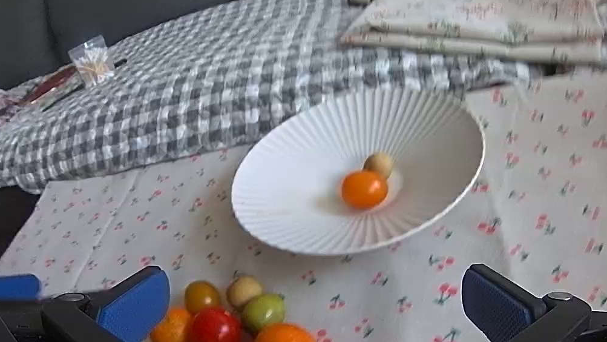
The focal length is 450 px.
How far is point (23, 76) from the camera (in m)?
1.136
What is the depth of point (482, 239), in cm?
31.3
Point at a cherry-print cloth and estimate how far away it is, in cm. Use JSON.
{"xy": [603, 194], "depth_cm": 29.6}
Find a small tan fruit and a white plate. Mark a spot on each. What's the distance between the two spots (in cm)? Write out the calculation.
Small tan fruit: pixel (381, 164), depth ≈ 37.8 cm
White plate: pixel (287, 202), depth ≈ 39.0 cm
Difference in the image plane ≈ 8.6 cm
Depth difference = 39.0 - 37.8 = 1.2 cm
Straight-line distance = √(difference in the image plane² + depth difference²) = √(8.6² + 1.2²) = 8.7 cm
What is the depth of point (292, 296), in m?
0.326
